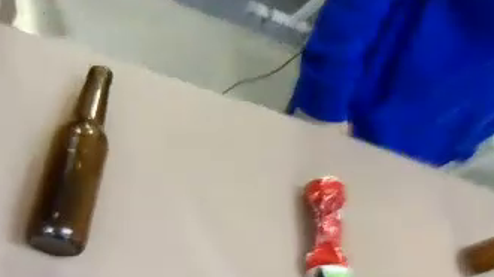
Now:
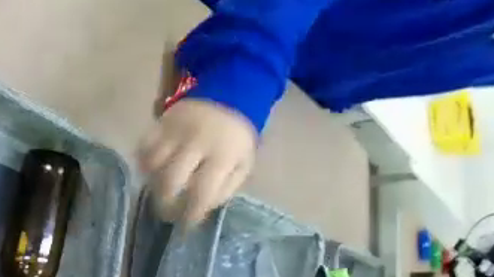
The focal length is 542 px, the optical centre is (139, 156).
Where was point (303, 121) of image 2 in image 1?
[449, 208]
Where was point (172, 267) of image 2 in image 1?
out of view
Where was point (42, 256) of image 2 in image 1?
out of view
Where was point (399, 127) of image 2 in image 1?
out of view
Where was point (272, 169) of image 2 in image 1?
out of view
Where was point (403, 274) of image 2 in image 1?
out of view
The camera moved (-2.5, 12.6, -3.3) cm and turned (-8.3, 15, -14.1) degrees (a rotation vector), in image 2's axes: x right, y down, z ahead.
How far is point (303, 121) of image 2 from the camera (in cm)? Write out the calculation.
Same point in image 1: (449, 208)
Lens distortion: too large to triangulate
Depth ≈ 97.3 cm
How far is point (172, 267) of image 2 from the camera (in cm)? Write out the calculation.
Same point in image 1: out of view, so can't triangulate
Depth ≈ 57.4 cm
